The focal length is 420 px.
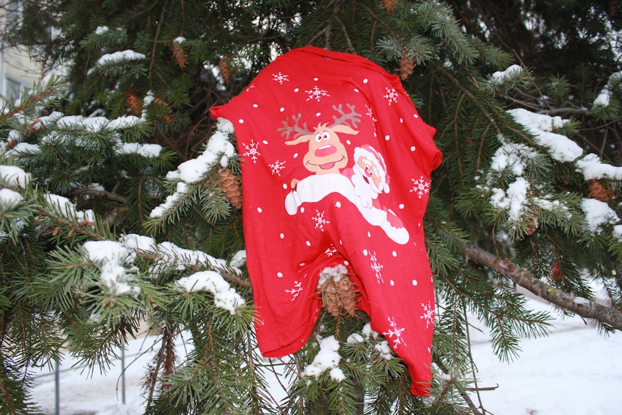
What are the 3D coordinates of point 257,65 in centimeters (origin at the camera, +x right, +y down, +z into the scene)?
(-20, -53, 156)

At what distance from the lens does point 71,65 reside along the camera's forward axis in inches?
72.5

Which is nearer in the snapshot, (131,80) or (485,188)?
(485,188)

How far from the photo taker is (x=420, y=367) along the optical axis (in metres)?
0.82

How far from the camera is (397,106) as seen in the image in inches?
42.7

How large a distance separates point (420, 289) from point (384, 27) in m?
0.73

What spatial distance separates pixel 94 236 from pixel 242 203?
0.38 m

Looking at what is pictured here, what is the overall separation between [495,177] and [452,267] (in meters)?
0.25

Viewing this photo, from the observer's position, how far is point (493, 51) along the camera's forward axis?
123cm

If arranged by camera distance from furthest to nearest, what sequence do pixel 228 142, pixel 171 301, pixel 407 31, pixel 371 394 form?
pixel 407 31
pixel 228 142
pixel 371 394
pixel 171 301

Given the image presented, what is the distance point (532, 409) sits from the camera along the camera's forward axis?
9.68ft

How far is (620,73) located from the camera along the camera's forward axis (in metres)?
1.42

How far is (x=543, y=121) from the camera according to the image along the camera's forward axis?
3.86 ft

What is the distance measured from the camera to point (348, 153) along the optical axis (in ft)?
2.99

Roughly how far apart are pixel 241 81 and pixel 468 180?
94cm

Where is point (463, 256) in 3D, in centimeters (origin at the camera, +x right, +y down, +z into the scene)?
(44, 14, 123)

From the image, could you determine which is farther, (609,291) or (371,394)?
(609,291)

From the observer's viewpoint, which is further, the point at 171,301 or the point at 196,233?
the point at 196,233

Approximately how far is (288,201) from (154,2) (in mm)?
909

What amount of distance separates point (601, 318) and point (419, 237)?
473 mm

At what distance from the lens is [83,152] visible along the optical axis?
1.02 meters

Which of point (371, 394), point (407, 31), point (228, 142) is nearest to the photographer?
point (371, 394)

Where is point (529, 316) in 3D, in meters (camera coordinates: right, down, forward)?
(0.51, 0.26, 0.99)
